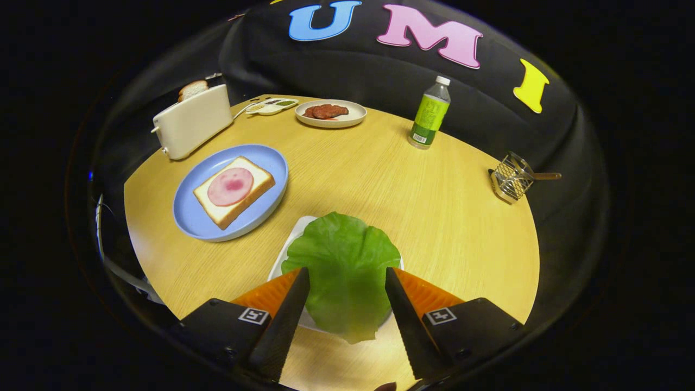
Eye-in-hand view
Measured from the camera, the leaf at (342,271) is 16cm away.
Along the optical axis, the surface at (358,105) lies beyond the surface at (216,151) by 15cm.
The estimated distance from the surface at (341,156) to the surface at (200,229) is 29cm.
